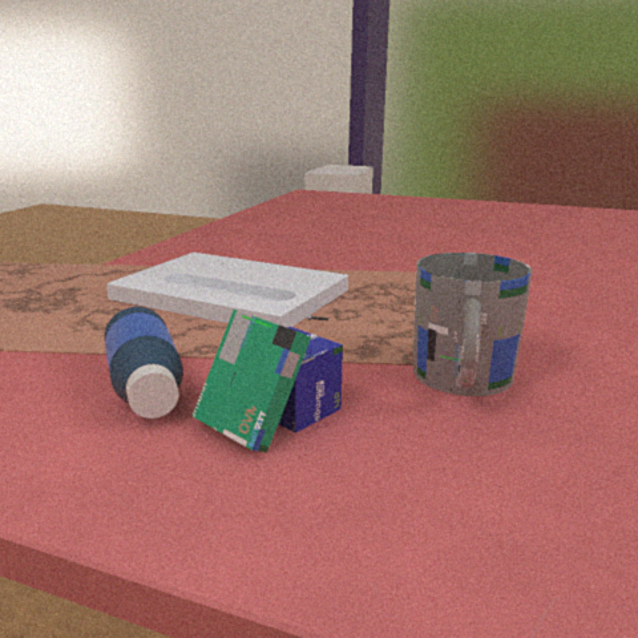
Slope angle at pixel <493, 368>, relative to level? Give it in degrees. 87
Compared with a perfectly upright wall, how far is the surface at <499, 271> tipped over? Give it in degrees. 1
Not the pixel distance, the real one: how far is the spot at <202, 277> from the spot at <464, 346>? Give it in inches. 13.0
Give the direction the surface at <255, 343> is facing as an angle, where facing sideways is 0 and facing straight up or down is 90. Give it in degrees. 31
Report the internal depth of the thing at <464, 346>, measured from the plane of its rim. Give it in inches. 3.1
